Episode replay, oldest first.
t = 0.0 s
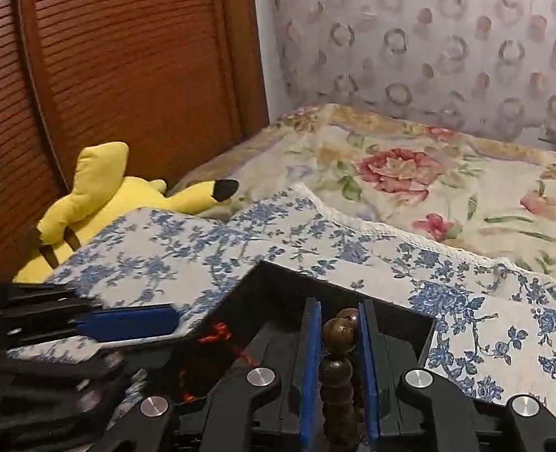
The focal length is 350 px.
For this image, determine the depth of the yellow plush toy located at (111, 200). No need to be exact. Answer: 643 millimeters
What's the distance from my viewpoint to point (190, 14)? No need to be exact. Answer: 988 millimeters
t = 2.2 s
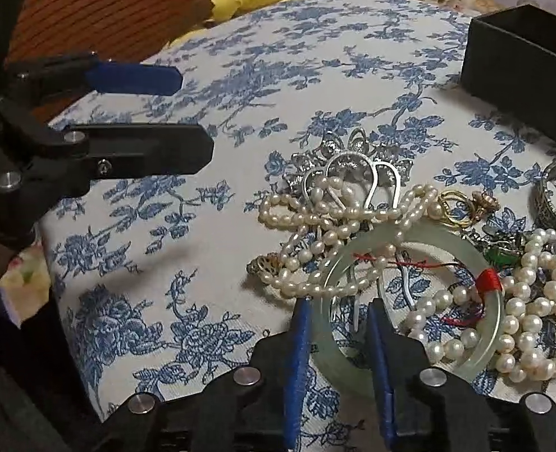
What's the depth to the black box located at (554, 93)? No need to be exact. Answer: 149 millimeters
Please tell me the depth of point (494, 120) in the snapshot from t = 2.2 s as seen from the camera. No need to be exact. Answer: 187 millimeters
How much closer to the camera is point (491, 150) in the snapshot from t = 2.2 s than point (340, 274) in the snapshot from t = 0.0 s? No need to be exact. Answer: 129 millimeters
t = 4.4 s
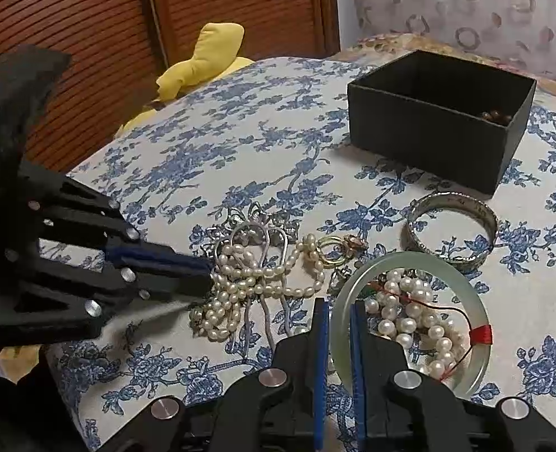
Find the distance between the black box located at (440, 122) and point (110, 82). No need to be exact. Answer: 887 millimeters
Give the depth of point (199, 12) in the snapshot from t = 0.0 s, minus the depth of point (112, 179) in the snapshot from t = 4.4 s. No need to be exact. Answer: 678 millimeters
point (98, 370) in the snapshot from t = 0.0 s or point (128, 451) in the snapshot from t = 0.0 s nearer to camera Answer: point (128, 451) in the snapshot from t = 0.0 s
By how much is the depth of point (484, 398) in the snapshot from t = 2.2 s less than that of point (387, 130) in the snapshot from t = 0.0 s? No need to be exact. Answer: 1152 millimeters
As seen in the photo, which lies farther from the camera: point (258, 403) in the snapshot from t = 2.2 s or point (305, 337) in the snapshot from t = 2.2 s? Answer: point (305, 337) in the snapshot from t = 2.2 s
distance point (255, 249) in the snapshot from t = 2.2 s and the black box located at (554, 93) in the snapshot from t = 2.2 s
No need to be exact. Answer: 198 millimeters
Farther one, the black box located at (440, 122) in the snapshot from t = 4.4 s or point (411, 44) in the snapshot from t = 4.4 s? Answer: point (411, 44) in the snapshot from t = 4.4 s
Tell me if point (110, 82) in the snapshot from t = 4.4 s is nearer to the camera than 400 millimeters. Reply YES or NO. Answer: NO
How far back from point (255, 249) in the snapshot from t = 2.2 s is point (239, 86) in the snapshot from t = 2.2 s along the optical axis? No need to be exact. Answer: 96 millimeters
